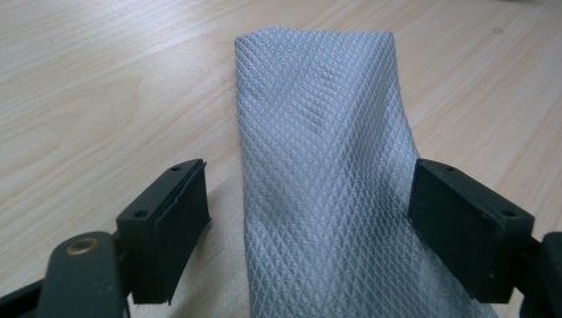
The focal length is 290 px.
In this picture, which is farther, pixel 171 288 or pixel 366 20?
pixel 366 20

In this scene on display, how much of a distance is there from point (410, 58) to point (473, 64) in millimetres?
34

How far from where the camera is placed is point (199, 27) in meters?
0.162

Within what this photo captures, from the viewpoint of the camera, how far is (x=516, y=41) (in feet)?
0.536

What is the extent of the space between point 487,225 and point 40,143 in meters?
0.162

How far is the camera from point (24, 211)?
10.8 cm

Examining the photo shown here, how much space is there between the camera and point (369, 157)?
3.86 inches

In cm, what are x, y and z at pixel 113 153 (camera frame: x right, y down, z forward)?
(-7.1, -0.3, 12.1)

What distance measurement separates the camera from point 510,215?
2.41 inches

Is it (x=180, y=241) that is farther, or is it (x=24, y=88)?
(x=24, y=88)

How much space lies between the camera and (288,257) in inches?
3.09

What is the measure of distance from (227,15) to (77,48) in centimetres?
8.2

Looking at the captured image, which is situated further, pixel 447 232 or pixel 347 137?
pixel 347 137

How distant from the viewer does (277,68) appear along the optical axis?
4.92 inches

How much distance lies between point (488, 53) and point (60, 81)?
0.737 feet

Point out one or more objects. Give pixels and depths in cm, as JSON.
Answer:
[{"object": "cloth", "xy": [324, 164], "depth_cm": 9.1}, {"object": "counter", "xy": [100, 85], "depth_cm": 13.9}]

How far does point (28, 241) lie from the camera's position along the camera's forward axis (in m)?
0.103

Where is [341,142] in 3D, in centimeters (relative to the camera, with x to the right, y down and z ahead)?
(2.0, -0.6, 9.5)
